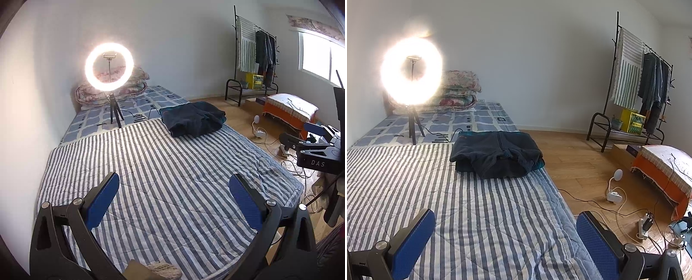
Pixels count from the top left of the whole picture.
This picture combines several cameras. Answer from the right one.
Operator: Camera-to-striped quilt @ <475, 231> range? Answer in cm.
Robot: 34.3
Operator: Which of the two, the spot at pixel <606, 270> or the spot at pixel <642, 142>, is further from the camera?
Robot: spot at pixel <642, 142>
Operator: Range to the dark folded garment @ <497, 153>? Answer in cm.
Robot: 56.1
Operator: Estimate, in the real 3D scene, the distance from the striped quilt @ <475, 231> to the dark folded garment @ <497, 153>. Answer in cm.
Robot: 27.4
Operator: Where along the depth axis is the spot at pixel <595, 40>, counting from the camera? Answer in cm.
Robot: 169.3
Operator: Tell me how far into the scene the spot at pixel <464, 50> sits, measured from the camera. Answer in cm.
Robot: 148.2
